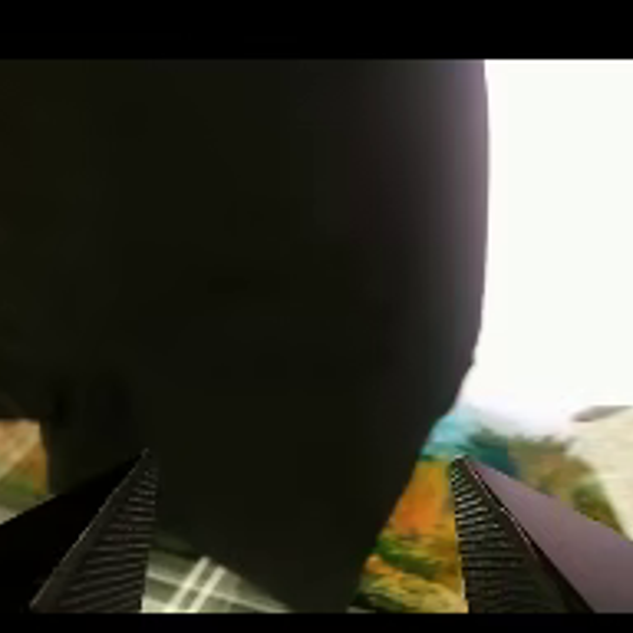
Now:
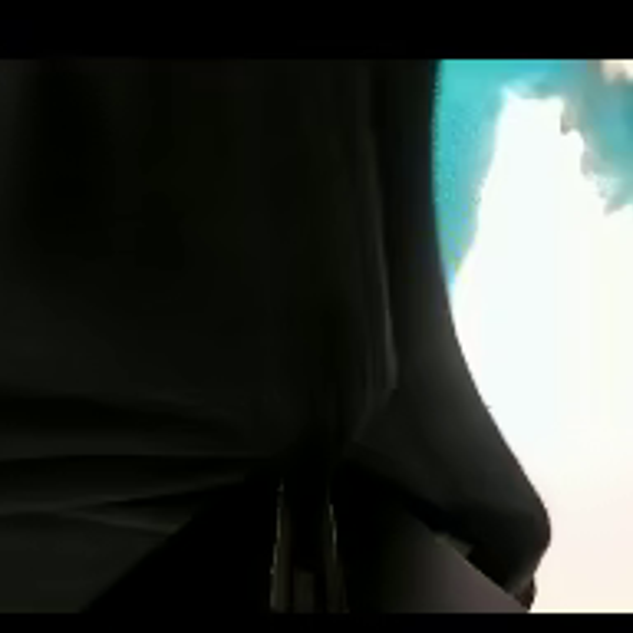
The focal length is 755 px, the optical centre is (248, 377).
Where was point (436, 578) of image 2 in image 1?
on the gripper
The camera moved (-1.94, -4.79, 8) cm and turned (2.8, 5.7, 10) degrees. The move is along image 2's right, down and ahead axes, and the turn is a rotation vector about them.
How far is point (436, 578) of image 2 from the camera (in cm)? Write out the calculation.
Match in image 1: it moves with the camera, so can't triangulate
Estimated depth: about 11.1 cm
